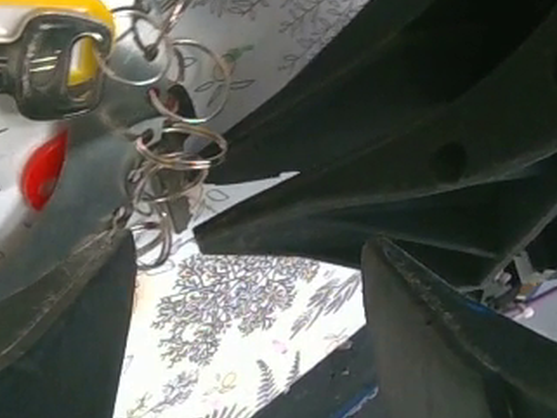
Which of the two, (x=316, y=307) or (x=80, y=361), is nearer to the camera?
(x=80, y=361)

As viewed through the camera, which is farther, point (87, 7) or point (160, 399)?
point (160, 399)

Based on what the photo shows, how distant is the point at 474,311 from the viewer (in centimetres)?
10.0

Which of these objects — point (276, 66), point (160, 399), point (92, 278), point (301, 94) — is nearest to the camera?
point (92, 278)

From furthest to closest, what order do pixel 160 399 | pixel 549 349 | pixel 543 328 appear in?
pixel 543 328 > pixel 160 399 > pixel 549 349

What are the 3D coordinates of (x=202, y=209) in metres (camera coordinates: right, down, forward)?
(-0.024, 0.000, 0.214)

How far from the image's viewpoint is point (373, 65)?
0.160 m

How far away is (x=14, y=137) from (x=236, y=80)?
69 mm

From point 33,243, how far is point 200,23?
72 mm

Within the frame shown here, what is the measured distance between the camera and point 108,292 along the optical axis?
0.125 m

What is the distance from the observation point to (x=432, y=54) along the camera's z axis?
15.8 cm

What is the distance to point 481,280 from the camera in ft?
0.602

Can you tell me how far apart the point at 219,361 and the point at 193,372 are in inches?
0.54

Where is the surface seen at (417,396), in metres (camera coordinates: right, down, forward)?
(0.020, 0.027, 0.101)

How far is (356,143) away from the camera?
0.184 metres

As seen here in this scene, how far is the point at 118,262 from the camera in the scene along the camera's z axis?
134mm

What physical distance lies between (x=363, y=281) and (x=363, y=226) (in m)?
0.031

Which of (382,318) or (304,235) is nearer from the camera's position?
(382,318)

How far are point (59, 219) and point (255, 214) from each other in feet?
0.165

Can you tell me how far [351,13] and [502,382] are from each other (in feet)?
0.558

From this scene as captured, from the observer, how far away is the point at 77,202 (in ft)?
0.570

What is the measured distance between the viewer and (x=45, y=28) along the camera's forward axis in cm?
14.1

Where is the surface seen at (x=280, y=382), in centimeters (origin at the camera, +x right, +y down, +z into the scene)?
(0.1, 7.8, 31.5)
